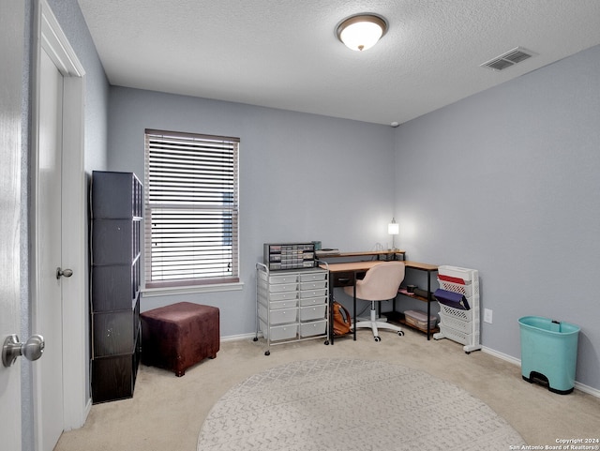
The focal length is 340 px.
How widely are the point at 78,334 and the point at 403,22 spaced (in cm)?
289

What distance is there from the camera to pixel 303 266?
3.66 meters

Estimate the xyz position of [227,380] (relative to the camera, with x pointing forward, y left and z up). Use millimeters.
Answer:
(2730, 590, -1256)

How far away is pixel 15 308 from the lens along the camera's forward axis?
82cm

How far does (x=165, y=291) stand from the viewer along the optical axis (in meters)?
3.38

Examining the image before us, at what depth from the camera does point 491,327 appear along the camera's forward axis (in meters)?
3.30

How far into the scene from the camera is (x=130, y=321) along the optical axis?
7.85 ft

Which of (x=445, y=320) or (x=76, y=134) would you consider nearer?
(x=76, y=134)

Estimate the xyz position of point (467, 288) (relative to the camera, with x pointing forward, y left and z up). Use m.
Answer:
(3.37, -1.68, -0.63)

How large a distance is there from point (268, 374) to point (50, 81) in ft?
8.30

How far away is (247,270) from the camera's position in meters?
3.74

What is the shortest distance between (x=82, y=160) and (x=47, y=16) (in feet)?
2.76

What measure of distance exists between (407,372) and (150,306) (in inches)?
98.4

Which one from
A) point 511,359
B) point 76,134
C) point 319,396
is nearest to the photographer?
point 76,134

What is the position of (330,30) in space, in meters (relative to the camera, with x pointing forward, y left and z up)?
(2.31, -0.21, 1.34)

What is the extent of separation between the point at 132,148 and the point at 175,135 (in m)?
0.43

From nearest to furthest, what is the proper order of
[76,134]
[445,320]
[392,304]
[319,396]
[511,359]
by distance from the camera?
[76,134] → [319,396] → [511,359] → [445,320] → [392,304]

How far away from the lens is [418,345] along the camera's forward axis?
3.50 m

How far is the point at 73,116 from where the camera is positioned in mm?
2068

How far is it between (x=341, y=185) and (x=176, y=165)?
197cm

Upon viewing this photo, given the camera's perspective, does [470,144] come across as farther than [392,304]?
No

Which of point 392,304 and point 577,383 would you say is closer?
point 577,383

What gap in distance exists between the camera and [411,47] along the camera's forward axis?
2.54m
